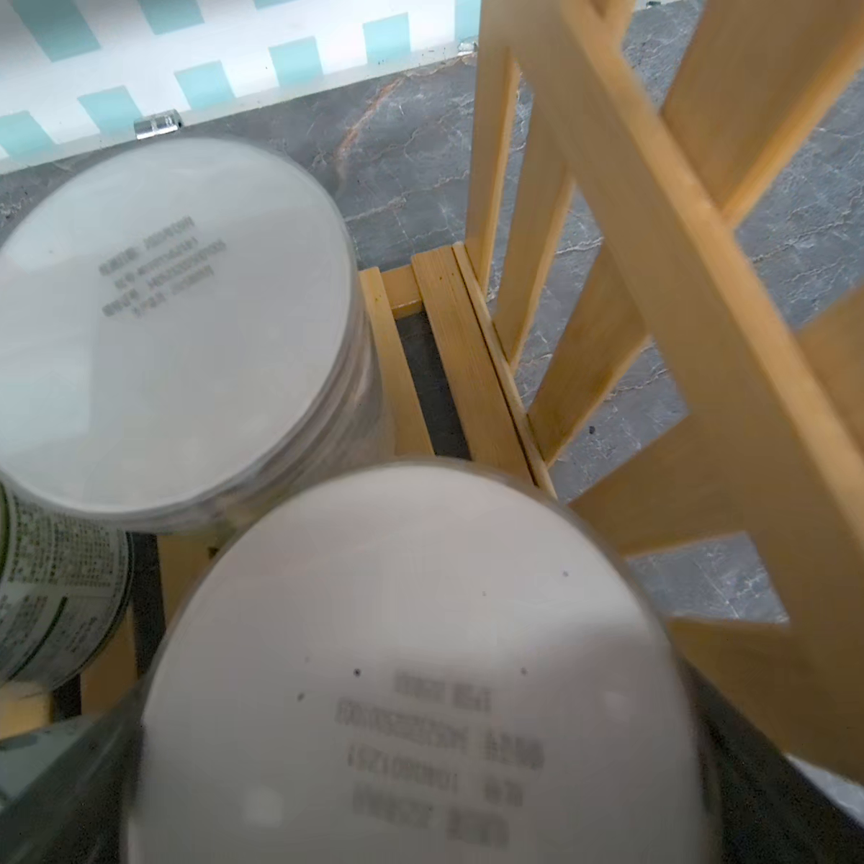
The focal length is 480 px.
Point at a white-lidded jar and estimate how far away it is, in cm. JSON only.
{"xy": [170, 367], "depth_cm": 10.0}
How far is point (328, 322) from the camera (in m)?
0.101
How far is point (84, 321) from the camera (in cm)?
10.4
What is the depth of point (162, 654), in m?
0.080
